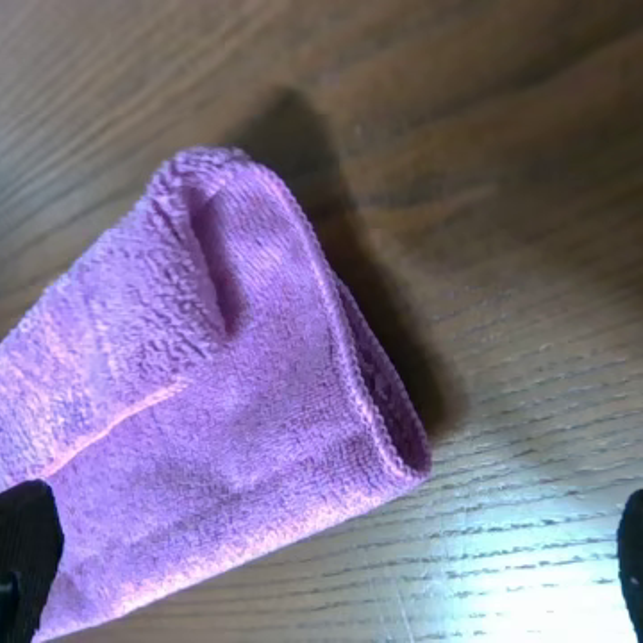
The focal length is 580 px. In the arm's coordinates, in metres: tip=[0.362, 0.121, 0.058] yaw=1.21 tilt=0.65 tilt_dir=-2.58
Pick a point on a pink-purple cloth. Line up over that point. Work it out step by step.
Pink-purple cloth: at (186, 392)
Going straight down, the gripper lands at: (467, 440)
Offset right in the picture ≈ -0.088 m
Offset up in the picture ≈ 0.006 m
Picture right, in the arm's axes = (cos(yaw), sin(yaw)) = (cos(1.21), sin(1.21)) = (0.353, 0.936)
Picture up, in the arm's axes = (-sin(yaw), cos(yaw)) = (-0.936, 0.353)
Move = offset right × picture right + offset up × picture up = -0.088 × (0.353, 0.936) + 0.006 × (-0.936, 0.353) = (-0.037, -0.080) m
Goal = tip + move = (0.362, 0.121) + (-0.037, -0.080) = (0.325, 0.041) m
Distance to move = √((-0.037)² + (-0.080)²) = 0.088 m
Already lined up (within 0.02 m)? 0.088 ≥ 0.02, so no
